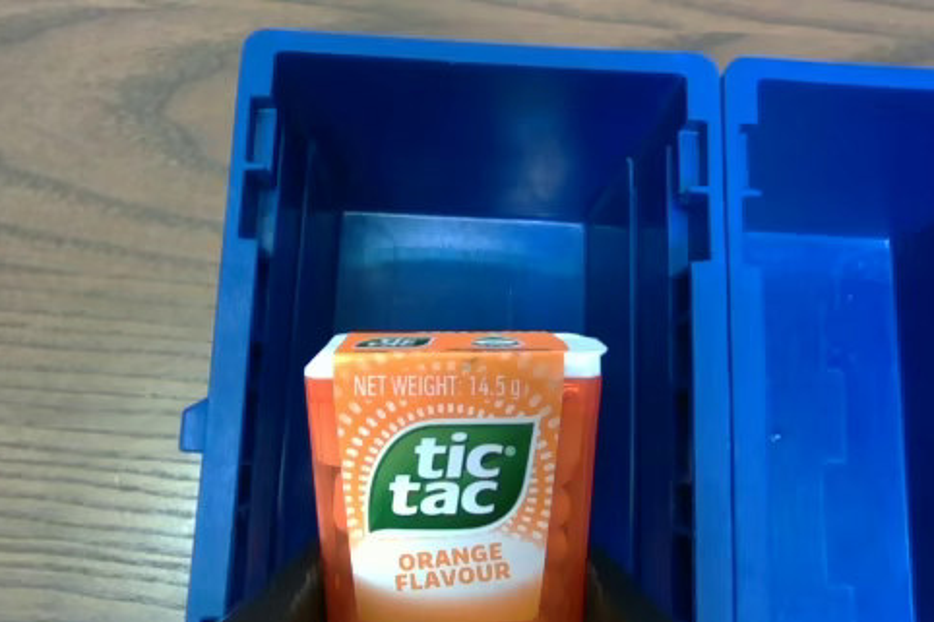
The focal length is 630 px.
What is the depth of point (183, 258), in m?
0.211
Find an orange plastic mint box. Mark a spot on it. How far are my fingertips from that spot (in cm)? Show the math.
Where the fingertips would meet: pixel (444, 583), depth: about 9.6 cm
Orange plastic mint box: pixel (452, 415), depth: about 8.1 cm
Ahead = object depth - fingertip depth = 8.1 - 9.6 = -1.5 cm
Right of the fingertips: about 0.1 cm
Down from the fingertips: about -2.7 cm
Total distance = sqrt(ahead^2 + right^2 + down^2) = sqrt((-1.5)^2 + 0.1^2 + (-2.7)^2) = 3.1 cm
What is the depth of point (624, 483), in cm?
15.6
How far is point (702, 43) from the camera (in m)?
0.224
